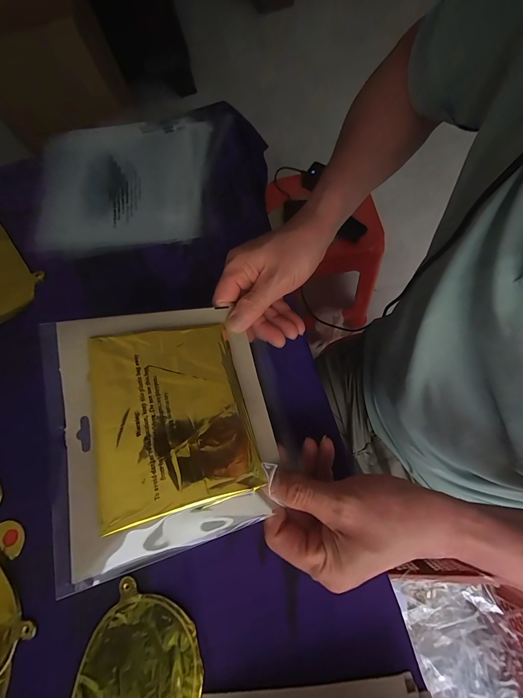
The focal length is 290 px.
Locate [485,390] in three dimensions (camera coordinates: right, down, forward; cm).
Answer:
(22.6, 4.2, 29.8)

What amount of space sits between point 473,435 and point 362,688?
0.819 feet

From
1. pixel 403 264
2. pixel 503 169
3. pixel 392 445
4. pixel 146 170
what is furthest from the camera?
pixel 403 264

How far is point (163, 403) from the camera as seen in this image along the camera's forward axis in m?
0.243

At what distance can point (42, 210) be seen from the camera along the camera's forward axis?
1.381 feet

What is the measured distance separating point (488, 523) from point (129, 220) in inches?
19.36

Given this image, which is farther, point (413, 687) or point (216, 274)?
point (216, 274)

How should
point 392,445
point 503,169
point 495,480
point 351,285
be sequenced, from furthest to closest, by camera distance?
point 351,285, point 392,445, point 495,480, point 503,169

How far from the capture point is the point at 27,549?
294 millimetres

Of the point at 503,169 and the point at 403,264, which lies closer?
the point at 503,169

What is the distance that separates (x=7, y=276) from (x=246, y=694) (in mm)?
522

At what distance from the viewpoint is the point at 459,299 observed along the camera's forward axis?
28.4 cm

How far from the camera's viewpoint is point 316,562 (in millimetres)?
212

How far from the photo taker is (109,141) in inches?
16.95

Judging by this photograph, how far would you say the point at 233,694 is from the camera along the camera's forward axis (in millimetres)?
244

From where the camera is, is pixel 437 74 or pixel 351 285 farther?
pixel 351 285

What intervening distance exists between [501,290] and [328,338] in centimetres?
89.0

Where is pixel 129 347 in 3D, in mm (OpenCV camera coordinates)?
(-113, -1, 252)

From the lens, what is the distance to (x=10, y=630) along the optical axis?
27.4cm

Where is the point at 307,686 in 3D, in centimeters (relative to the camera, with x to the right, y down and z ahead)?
(3.8, 27.6, 24.2)

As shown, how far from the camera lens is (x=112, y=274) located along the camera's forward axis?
15.02 inches

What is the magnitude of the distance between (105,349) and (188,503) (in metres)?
0.141

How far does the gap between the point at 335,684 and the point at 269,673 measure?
54mm
